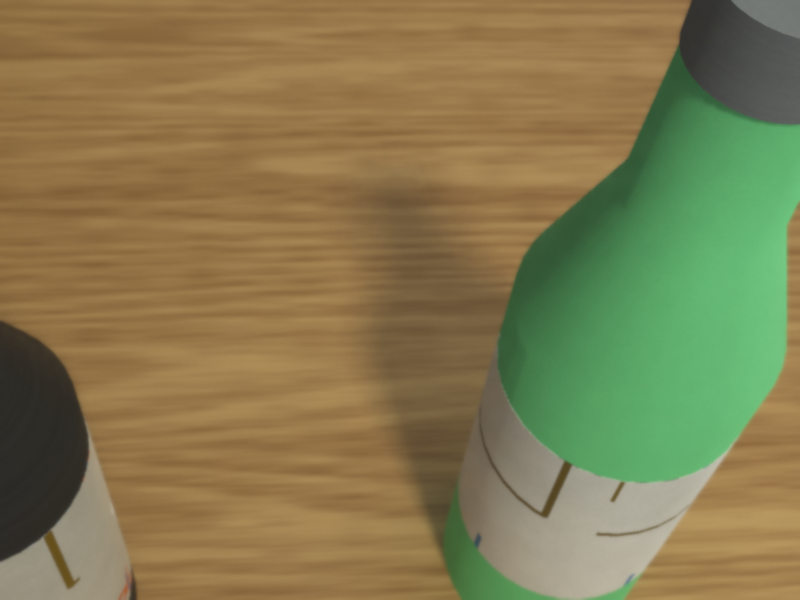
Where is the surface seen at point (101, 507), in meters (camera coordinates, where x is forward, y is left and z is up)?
(0.282, 0.073, -0.051)

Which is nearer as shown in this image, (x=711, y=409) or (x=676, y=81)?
(x=676, y=81)

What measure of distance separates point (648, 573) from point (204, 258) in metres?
0.188

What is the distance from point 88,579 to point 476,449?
10.3 cm

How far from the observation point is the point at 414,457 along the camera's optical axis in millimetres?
379

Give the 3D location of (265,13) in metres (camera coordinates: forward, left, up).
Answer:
(0.489, 0.057, 0.121)

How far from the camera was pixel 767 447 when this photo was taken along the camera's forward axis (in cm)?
39.2

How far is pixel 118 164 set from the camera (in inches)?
17.23

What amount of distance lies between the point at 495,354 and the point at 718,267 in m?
0.073

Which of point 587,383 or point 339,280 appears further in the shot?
point 339,280

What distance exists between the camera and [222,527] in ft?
1.184

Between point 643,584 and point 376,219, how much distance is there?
6.42 inches

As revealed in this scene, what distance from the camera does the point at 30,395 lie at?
0.773 ft

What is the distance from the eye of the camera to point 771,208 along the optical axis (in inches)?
7.78

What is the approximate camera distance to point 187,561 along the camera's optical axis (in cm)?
35.4

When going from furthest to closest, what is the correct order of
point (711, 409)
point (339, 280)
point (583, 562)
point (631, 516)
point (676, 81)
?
1. point (339, 280)
2. point (583, 562)
3. point (631, 516)
4. point (711, 409)
5. point (676, 81)

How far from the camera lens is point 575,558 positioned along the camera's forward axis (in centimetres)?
29.1

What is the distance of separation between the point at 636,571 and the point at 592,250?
0.124 meters

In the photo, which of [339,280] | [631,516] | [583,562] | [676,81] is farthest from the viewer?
[339,280]

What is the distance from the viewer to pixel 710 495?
38.0 centimetres

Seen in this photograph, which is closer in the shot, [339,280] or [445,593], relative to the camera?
[445,593]

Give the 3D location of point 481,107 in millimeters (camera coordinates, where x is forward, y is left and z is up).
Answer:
(469, -33, 78)
